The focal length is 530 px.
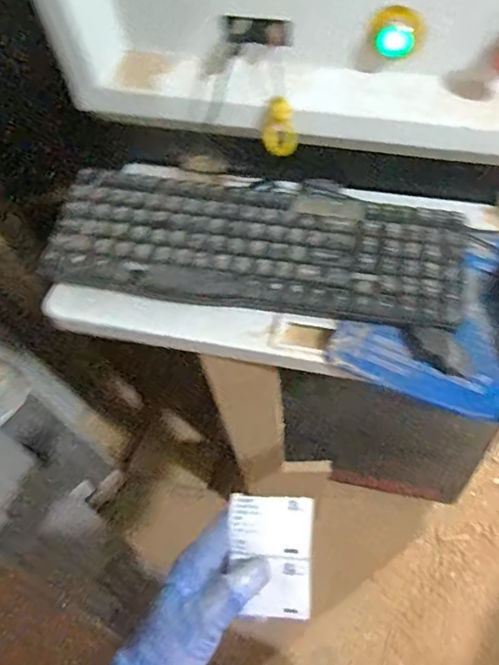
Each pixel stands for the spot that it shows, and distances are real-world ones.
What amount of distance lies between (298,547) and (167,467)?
4.245ft

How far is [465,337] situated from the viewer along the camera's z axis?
45.2 cm

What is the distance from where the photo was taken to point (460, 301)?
0.471 meters

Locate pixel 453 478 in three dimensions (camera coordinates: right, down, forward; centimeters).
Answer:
(46.9, 32.6, 118.8)

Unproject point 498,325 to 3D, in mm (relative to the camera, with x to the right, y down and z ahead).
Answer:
(226, -7, 456)

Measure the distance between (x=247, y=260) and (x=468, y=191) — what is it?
25.8 centimetres

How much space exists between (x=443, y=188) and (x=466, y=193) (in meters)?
0.025

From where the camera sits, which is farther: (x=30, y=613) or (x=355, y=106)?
(x=30, y=613)

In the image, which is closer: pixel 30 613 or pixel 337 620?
pixel 30 613

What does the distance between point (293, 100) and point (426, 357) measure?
0.851 ft

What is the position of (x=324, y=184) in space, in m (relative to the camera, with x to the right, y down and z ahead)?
(0.086, -0.167, 0.572)

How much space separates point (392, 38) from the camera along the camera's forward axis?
406mm

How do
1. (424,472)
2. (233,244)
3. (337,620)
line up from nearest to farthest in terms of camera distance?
1. (233,244)
2. (424,472)
3. (337,620)

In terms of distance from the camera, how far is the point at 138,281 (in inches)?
20.10

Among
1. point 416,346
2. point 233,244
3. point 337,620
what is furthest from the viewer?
point 337,620

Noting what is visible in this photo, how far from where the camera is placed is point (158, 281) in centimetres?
50.1

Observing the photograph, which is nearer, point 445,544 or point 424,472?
point 424,472

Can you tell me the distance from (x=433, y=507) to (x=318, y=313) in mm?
1137

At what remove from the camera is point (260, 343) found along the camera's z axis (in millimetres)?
493

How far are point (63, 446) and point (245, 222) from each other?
1115mm

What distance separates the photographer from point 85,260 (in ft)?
1.696

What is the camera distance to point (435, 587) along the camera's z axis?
54.31 inches

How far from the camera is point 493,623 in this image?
137.8 cm
